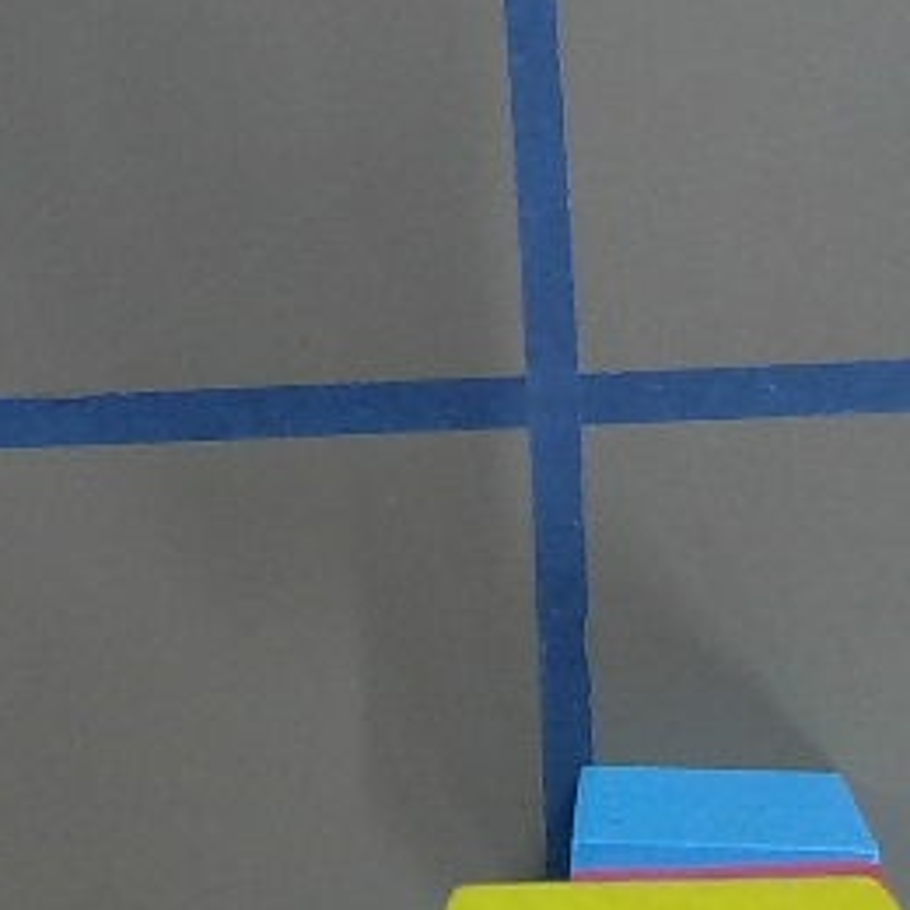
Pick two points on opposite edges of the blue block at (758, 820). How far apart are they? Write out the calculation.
Actual span ≈ 5.1 cm
Endpoints: (575, 820), (866, 820)
Span in the image = 866 - 575 = 291 px
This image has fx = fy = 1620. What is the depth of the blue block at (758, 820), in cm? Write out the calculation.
Depth = focal length · actual span / span in the image = 1620 · 5.1 / 291 = 28.4 cm
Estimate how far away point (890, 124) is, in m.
0.309
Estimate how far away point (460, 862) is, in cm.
31.6
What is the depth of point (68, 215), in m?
0.315
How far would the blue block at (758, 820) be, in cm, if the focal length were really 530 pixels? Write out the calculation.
Depth = focal length · actual span / span in the image = 530 · 5.1 / 291 = 9.3 cm
